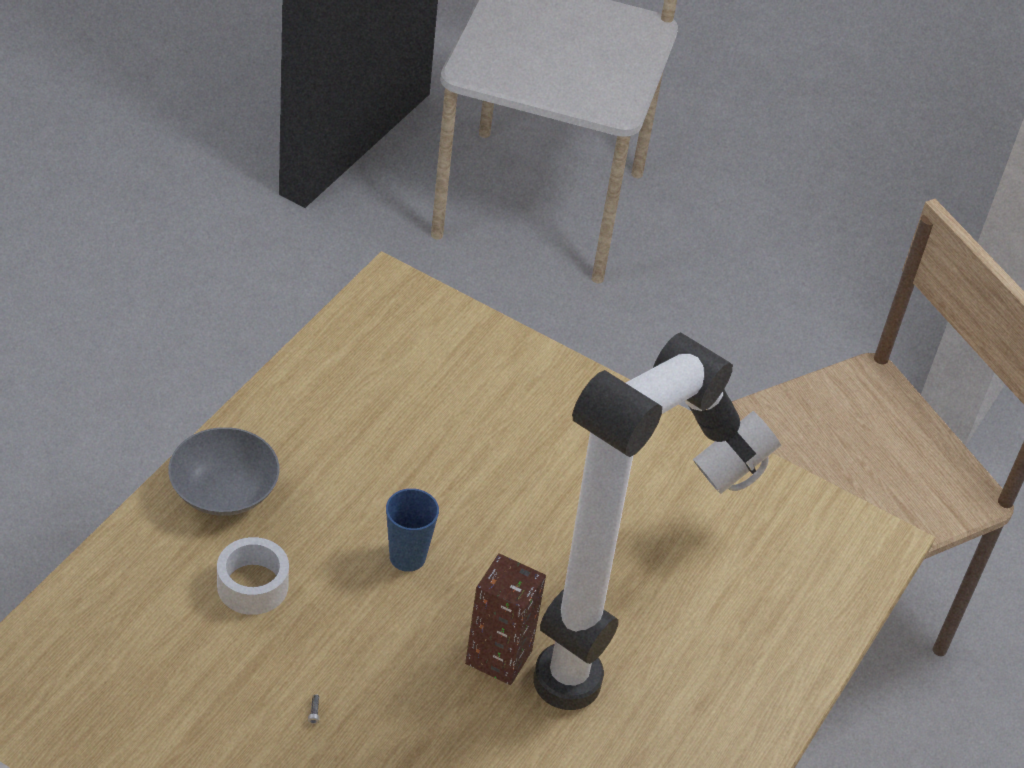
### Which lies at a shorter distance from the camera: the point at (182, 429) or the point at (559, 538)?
The point at (559, 538).

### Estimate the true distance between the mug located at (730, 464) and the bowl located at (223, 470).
~0.76 m.

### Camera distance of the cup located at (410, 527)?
~2.93 m.

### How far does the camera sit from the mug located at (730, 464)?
~2.88 m.

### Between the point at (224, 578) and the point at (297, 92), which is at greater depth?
The point at (297, 92).

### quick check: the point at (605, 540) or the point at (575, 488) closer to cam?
The point at (605, 540).

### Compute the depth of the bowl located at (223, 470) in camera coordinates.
~3.01 m.

